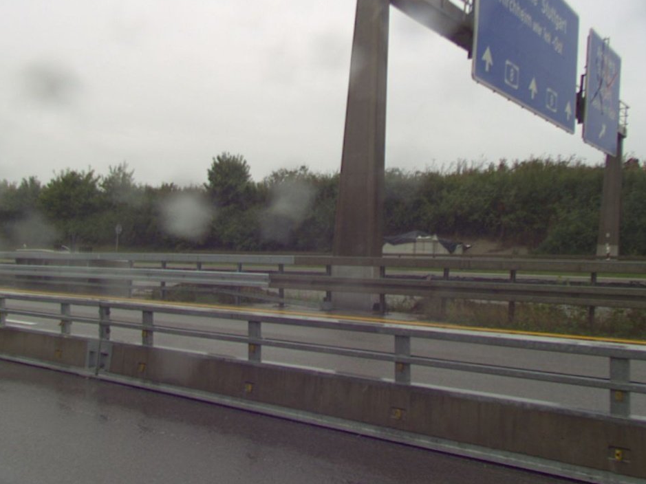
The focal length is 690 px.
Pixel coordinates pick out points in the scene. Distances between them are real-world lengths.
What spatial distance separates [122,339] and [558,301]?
7.11 metres

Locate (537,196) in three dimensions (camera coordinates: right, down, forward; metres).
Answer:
(11.66, -2.43, 39.15)

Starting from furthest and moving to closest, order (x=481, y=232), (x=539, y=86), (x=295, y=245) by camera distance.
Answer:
(x=295, y=245), (x=481, y=232), (x=539, y=86)

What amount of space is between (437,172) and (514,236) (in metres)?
9.44

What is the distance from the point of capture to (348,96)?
617 inches

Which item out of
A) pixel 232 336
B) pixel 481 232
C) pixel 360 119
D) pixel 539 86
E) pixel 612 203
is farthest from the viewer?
pixel 481 232

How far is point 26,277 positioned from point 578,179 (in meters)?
29.5

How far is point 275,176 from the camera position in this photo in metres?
50.7

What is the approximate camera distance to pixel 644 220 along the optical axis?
113 ft

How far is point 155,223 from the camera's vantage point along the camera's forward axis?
5354cm

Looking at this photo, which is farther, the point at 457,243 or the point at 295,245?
the point at 295,245

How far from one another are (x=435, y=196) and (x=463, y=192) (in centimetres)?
166

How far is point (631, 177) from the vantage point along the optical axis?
123 feet

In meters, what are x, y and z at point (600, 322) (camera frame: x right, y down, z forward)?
(4.47, 1.27, 11.73)

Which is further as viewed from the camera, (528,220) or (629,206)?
(528,220)

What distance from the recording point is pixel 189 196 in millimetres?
55922

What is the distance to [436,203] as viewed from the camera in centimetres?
4365

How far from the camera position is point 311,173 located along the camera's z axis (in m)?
48.9

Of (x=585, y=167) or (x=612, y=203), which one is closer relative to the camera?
(x=612, y=203)

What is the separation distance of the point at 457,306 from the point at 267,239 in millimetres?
34369

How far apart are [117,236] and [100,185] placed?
6357 millimetres

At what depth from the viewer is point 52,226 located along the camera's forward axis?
62676mm

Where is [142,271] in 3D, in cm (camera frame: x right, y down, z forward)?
(-477, 75, 1773)
